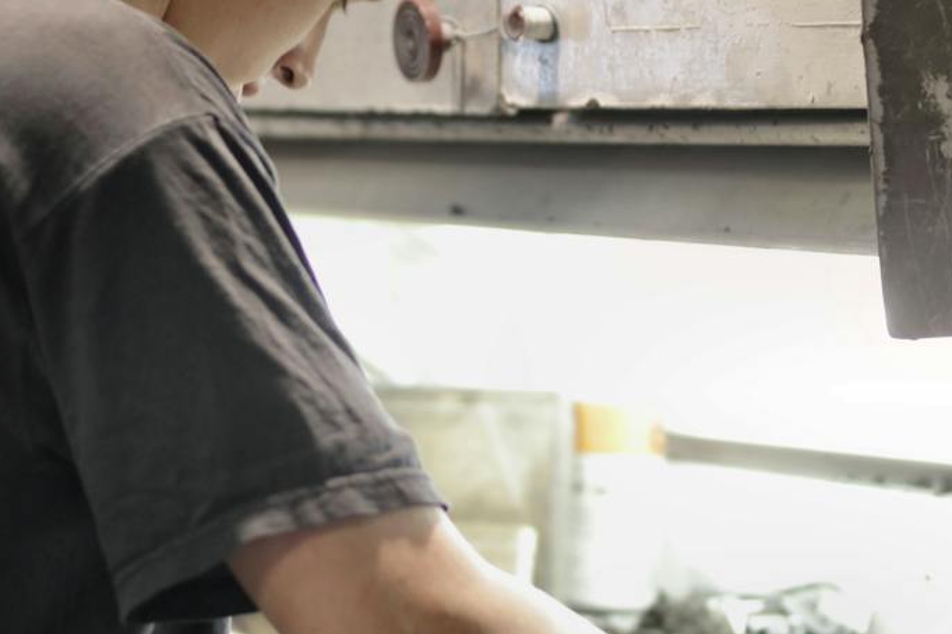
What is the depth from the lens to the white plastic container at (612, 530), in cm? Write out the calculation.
Opposite edges: (628, 407), (604, 625)
Real size across the line of sight ≈ 18.3 cm
Apparent size = √((628 − 604)² + (625 − 407)²) = 219 px
Focal length ≈ 2650 px
Distance from the camera = focal length × real size ÷ apparent size = 2650 × 18.3 ÷ 219 = 221.4 cm
